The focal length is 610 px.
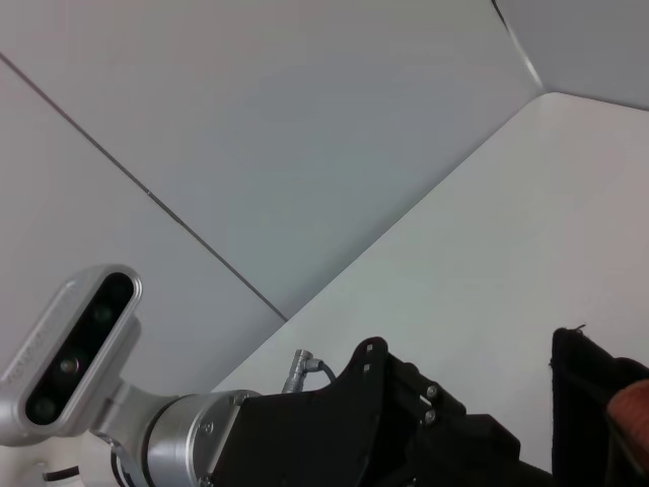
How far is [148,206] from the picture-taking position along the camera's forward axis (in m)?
0.65

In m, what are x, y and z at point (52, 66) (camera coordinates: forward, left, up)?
(0.569, 0.256, 0.164)

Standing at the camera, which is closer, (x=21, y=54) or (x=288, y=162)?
(x=21, y=54)

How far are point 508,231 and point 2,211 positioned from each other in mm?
494

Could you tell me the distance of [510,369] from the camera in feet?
1.60

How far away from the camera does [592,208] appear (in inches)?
21.86

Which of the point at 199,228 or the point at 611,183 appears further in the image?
the point at 199,228

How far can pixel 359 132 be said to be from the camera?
0.69m

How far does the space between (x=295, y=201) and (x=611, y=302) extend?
0.35m

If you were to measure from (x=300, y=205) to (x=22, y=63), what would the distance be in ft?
1.00

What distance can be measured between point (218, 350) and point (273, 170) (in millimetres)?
230

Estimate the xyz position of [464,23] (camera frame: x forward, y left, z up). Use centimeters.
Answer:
(68.3, -14.7, 24.4)

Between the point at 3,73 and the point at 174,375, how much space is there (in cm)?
37.3

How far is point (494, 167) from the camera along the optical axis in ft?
2.27

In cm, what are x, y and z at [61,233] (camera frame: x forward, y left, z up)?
(63.0, 27.4, 1.1)

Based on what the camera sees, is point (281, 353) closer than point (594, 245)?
No

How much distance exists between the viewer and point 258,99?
25.20 inches

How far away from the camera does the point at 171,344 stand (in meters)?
0.72

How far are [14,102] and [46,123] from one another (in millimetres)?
31

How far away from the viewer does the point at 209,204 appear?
2.185 ft

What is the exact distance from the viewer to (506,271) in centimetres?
56.6
